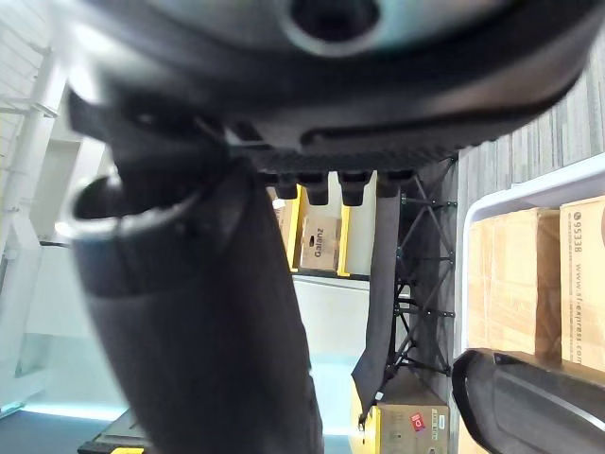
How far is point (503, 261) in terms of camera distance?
0.39 m

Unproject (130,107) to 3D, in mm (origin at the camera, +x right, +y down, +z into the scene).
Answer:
(-33, -23, 53)

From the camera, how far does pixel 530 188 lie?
336 millimetres

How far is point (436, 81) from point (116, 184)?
0.208 ft

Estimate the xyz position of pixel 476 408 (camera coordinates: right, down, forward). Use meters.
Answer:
(0.220, 0.230, 0.374)

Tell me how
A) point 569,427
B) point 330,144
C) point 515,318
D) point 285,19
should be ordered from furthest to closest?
point 515,318 → point 569,427 → point 330,144 → point 285,19

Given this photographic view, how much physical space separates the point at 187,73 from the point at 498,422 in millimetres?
450

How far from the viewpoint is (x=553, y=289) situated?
0.32 m

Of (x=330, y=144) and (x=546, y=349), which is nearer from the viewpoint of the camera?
(x=330, y=144)

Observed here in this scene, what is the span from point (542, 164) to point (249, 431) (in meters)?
1.31

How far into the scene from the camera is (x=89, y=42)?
45 millimetres

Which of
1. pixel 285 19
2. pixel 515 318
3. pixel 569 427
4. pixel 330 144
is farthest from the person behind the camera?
pixel 515 318

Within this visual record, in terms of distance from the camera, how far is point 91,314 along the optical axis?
47mm

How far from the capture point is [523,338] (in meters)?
0.34

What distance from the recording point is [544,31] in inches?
1.68

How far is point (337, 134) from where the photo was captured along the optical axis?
0.06 meters

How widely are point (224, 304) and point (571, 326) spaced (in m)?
0.38

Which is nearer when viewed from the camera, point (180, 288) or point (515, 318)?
point (180, 288)

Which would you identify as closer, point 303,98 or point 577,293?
point 303,98

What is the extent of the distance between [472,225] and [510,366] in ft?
0.72

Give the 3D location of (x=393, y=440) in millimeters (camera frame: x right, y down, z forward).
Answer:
(463, 1128, 1554)

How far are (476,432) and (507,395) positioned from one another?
81 mm

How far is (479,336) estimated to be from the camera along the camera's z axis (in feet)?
1.38
